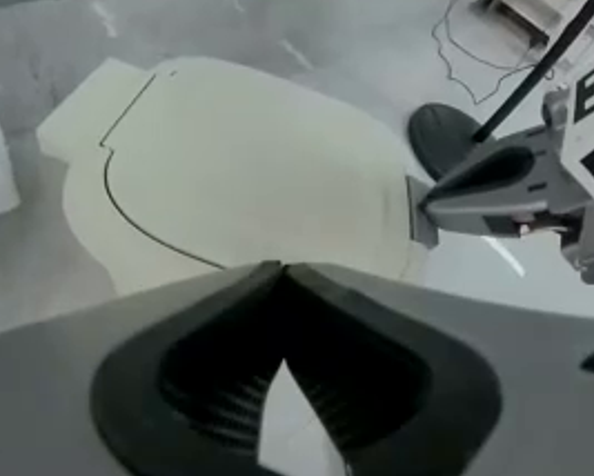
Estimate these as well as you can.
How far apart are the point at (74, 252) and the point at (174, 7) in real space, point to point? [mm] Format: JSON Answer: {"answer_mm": 512}
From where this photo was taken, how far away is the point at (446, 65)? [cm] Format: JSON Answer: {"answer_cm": 132.1}
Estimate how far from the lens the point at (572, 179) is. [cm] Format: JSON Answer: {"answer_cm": 18.9}
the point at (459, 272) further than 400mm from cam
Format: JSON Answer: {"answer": true}
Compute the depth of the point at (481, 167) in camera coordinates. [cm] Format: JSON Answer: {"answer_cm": 26.1}
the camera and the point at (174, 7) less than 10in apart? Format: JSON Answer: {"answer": false}
